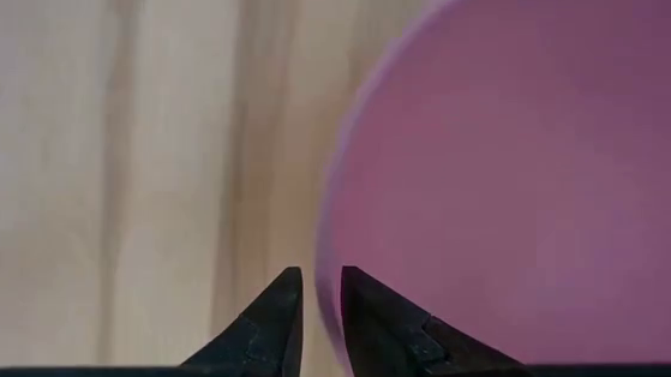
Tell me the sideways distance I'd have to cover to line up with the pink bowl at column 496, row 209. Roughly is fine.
About 3 inches right.
